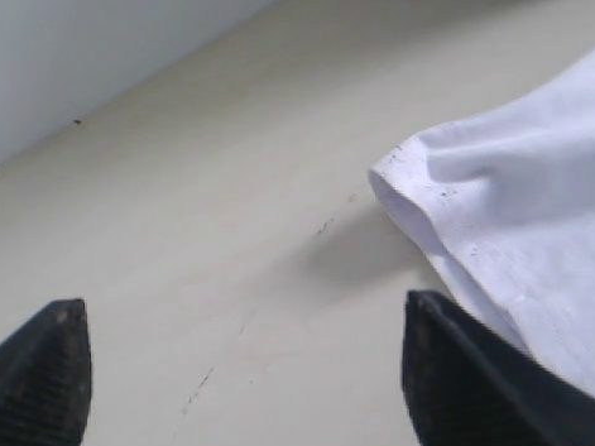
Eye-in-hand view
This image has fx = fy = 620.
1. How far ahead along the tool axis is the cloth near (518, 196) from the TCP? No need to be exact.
19 centimeters
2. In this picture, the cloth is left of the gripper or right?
Right
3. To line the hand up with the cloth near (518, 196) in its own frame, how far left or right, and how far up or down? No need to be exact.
Right by 14 centimeters, down by 5 centimeters
